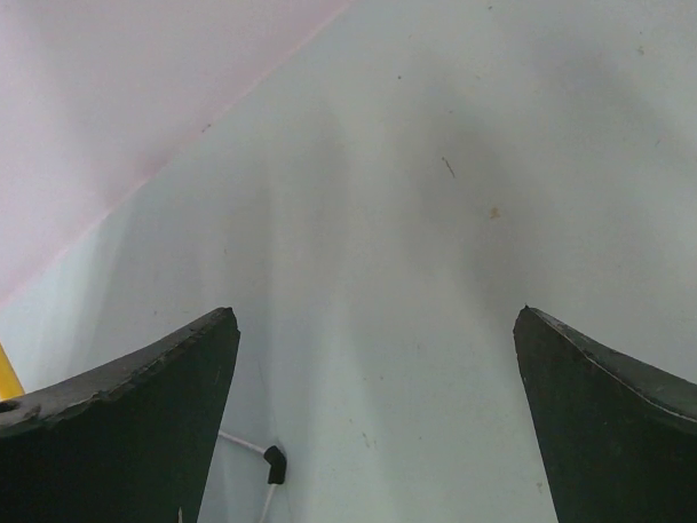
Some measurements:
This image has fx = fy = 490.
For this image, is pixel (527, 25) less than 200 mm away from the camera?
=> no
For this image, is pixel (243, 426) less than 150 mm away from the camera?
=> no
For this image, is pixel (540, 129) less than 600 mm away from the camera?
=> yes
For this image, is pixel (556, 187) less than 380 mm away from the camera?
=> yes
For this image, is pixel (267, 443) less than 150 mm away from the camera?
=> no
For this image, is pixel (464, 191) less than 800 mm away from the camera?
=> yes
Check whether the distance from the camera to pixel (586, 52) is below 200 mm.
=> no
How far from pixel (556, 187) is pixel (540, 129)? Reply in plain English.
=> Approximately 48 mm.
